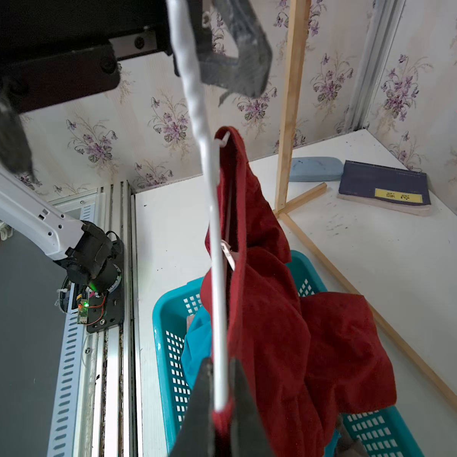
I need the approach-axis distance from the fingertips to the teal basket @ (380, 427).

113 millimetres

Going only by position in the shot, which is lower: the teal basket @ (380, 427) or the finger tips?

The teal basket @ (380, 427)

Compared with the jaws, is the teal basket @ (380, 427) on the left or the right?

Right

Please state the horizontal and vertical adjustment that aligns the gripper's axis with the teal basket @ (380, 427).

Right 191 millimetres and down 249 millimetres

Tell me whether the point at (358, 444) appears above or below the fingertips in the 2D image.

Below

